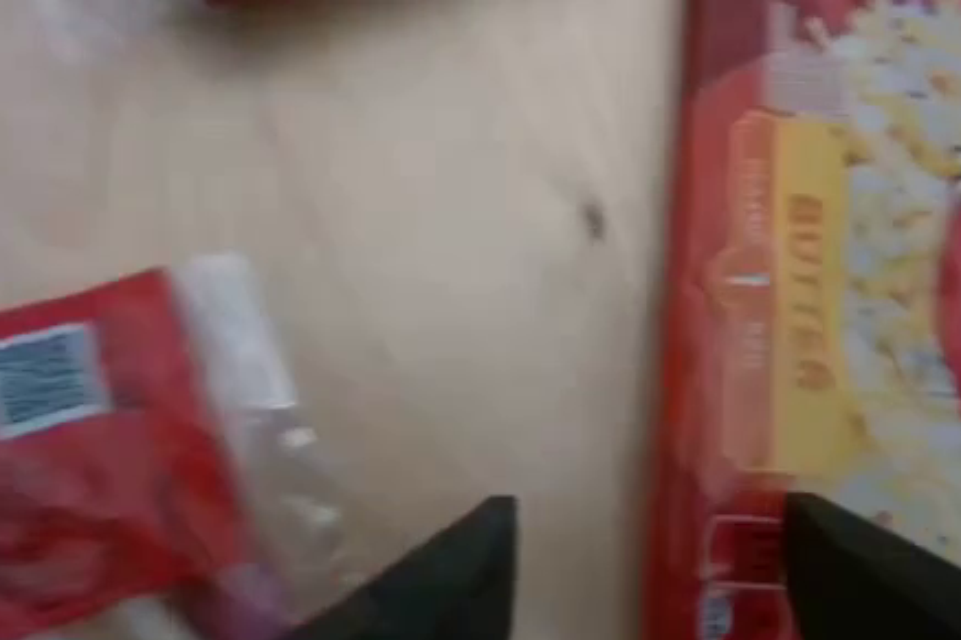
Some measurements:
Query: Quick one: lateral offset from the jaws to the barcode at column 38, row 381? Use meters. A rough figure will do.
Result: Measured sideways from the fingers, the position of the barcode at column 38, row 381 is 0.08 m to the left.
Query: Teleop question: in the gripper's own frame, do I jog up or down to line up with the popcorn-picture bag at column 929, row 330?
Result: In the gripper's frame, the vertical direction toward the popcorn-picture bag at column 929, row 330 is up.
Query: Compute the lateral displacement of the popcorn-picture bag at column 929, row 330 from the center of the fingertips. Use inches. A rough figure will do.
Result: Measured sideways from the fingers, the position of the popcorn-picture bag at column 929, row 330 is 2 in to the right.
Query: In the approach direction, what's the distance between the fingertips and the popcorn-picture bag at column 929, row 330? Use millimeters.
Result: In the pointing direction, the distance still to close between the jaws and the popcorn-picture bag at column 929, row 330 is 17 mm.
